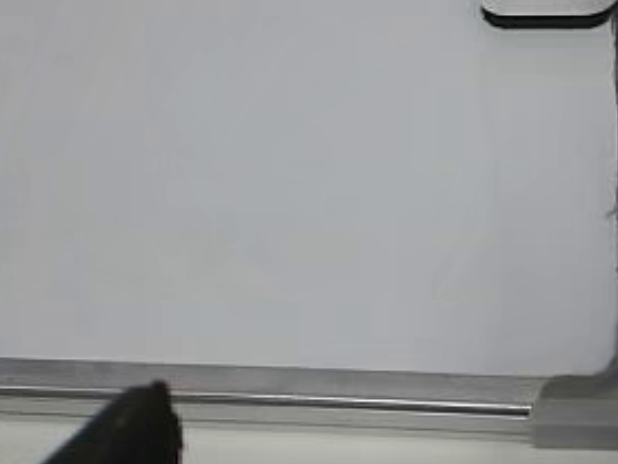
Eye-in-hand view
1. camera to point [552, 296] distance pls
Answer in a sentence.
The camera is 369 millimetres from point [552, 296].
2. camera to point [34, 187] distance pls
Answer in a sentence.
The camera is 445 millimetres from point [34, 187].
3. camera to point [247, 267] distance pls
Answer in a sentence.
The camera is 402 millimetres from point [247, 267].
